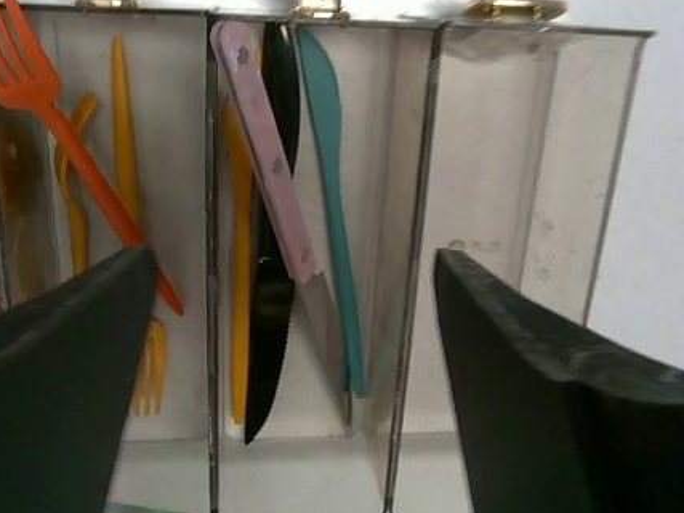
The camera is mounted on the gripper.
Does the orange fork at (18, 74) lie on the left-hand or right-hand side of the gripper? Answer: left
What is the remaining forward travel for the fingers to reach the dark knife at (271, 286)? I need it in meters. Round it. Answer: 0.08 meters
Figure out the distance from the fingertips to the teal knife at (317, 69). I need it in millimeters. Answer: 148 millimeters
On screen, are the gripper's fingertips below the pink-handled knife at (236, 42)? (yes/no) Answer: yes
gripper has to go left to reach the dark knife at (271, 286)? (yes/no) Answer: yes
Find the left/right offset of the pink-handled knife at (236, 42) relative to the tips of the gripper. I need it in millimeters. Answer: left by 22 millimeters
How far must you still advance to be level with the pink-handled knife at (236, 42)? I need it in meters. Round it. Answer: 0.09 meters
